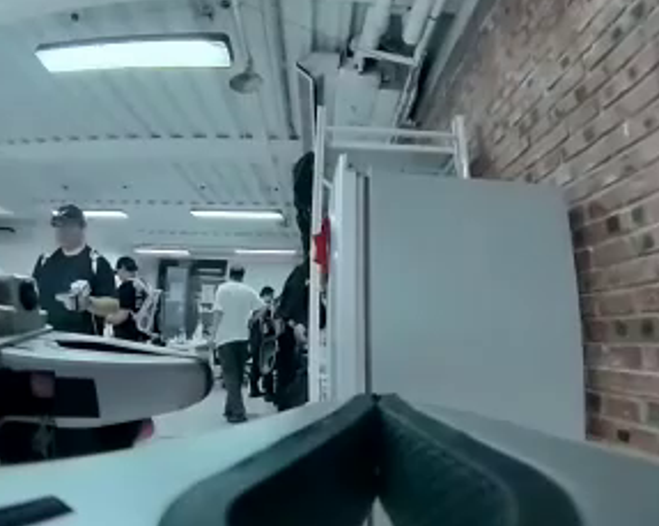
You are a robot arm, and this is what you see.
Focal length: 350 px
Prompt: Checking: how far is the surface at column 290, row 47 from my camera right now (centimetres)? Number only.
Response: 208.0

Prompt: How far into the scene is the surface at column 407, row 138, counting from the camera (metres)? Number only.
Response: 1.296

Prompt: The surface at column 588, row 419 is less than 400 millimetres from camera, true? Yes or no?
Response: no

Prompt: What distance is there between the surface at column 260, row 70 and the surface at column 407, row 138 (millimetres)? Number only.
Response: 1583

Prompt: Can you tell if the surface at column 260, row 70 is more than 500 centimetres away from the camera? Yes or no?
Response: no

